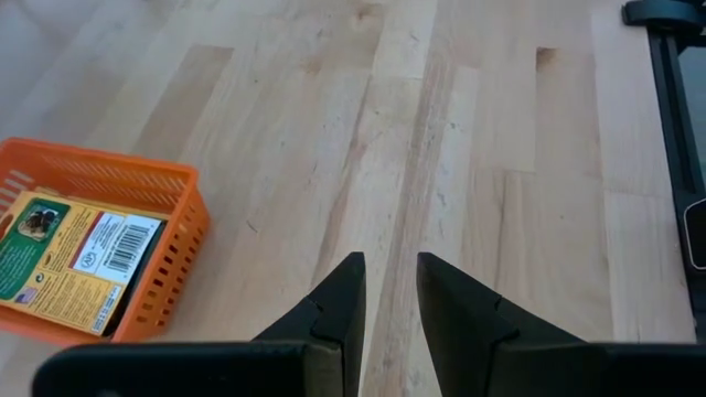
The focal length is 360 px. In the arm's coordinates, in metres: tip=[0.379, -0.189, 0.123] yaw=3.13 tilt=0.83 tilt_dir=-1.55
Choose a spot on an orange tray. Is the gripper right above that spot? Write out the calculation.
Orange tray: at (166, 288)
Where the gripper would land: (378, 327)
Gap right in the image ≈ -0.133 m
Gap up in the image ≈ 0.020 m
Image right, in the arm's axes = (cos(yaw), sin(yaw)) = (cos(3.13), sin(3.13)) = (-1.000, 0.012)
Image up, in the arm's axes = (-sin(yaw), cos(yaw)) = (-0.012, -1.000)
Move = gap right × image right + gap up × image up = -0.133 × (-1.000, 0.012) + 0.020 × (-0.012, -1.000) = (0.133, -0.022) m
New position = tip + move = (0.379, -0.189) + (0.133, -0.022) = (0.512, -0.211) m
Length of the move = √(0.133² + (-0.022)²) = 0.135 m
Lined up (within 0.02 m)? 0.135 ≥ 0.02, so no
